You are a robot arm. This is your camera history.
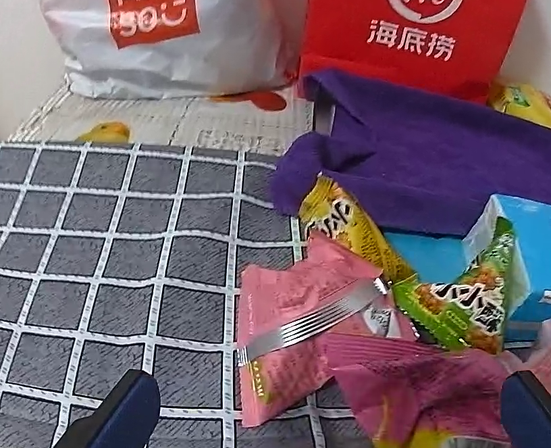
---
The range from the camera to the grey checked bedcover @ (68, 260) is 24.6 centimeters.
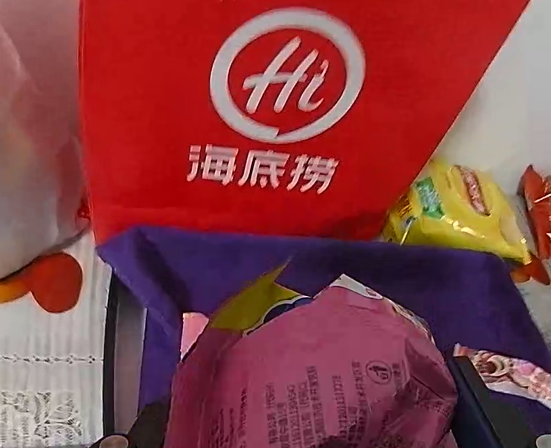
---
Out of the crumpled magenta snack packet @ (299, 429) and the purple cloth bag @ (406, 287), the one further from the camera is the purple cloth bag.
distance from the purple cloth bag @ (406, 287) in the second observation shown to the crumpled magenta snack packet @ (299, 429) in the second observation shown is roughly 28.2 centimeters
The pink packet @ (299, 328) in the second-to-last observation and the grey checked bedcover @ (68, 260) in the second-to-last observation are 16.1 centimeters apart.
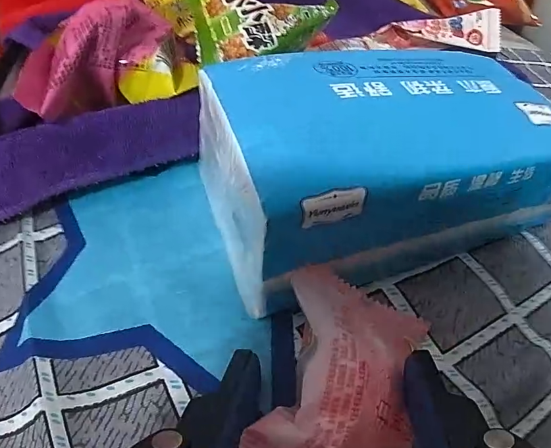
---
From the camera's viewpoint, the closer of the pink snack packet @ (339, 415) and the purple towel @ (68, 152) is the pink snack packet.
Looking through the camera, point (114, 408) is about 11.5 centimeters away.
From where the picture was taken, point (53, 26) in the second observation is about 25.0 centimeters away.
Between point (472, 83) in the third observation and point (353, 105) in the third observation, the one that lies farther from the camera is point (472, 83) in the third observation.
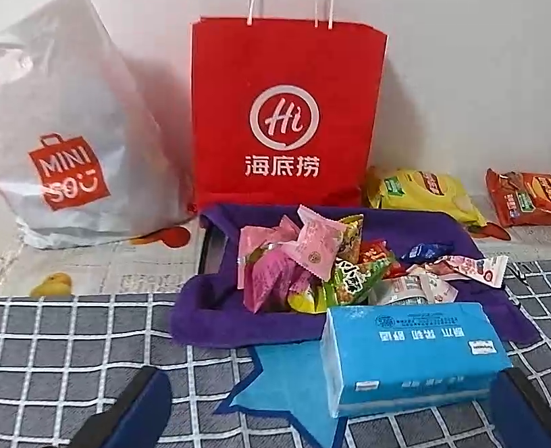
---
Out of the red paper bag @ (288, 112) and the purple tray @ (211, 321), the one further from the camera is the red paper bag.
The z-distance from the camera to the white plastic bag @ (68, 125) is 42.1 centimeters.
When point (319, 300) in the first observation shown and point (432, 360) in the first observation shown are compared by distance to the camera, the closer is point (432, 360) in the first observation shown.
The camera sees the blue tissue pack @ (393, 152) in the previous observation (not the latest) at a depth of 11.9 centimeters.
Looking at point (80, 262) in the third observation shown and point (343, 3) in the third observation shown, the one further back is point (343, 3) in the third observation shown.
